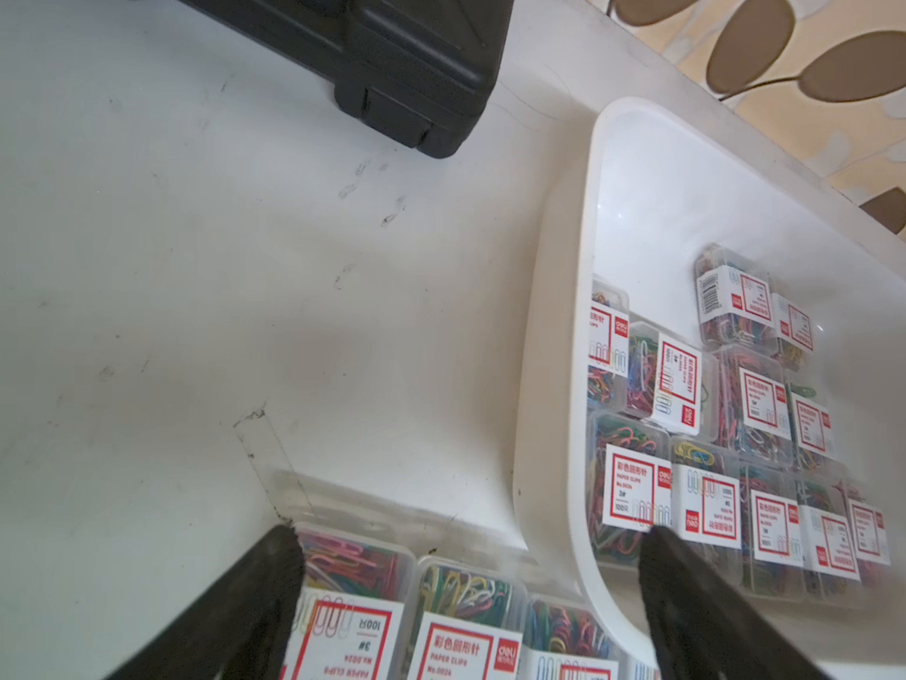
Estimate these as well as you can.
> What move do the gripper fingers need, in their own frame, to reach the black case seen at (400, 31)?
Left: 3.1 centimetres, up: 11.5 centimetres and forward: 14.5 centimetres.
> Work out where to send the fingers, relative to themselves, to reach the white storage box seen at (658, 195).
Right: 12.6 centimetres, up: 3.8 centimetres and forward: 21.5 centimetres.
